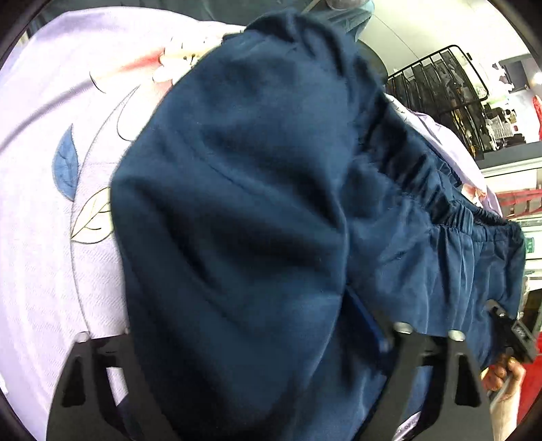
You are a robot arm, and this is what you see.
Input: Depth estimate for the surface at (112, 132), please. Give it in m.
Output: It's 0.098 m away.
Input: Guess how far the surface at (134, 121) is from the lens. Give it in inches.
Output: Looks like 4.1 in.
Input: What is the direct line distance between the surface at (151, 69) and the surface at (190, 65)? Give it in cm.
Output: About 3.1 cm apart.
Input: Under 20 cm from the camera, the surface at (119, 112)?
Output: Yes.
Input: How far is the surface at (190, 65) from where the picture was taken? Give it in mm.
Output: It's roughly 121 mm from the lens.
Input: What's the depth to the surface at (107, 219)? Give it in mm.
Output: Around 95 mm.
